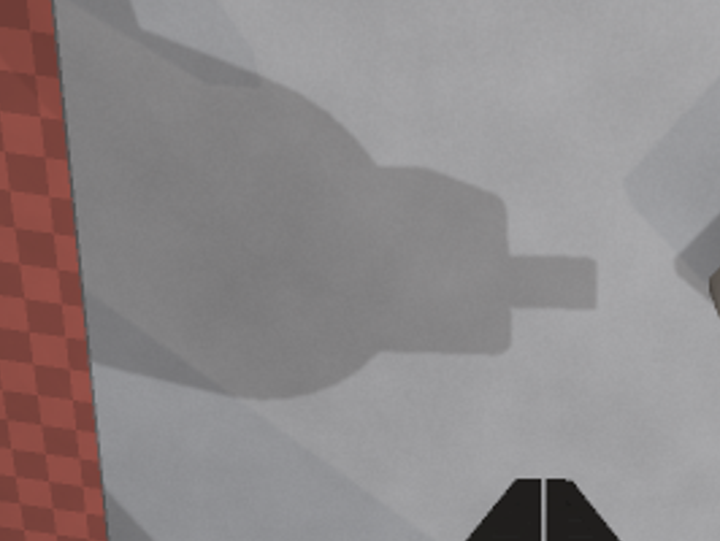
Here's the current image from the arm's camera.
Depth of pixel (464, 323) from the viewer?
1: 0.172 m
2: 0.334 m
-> 1
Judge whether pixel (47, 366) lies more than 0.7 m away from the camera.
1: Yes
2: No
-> 1
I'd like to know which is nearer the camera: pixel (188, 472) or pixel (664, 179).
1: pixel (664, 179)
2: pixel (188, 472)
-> 1
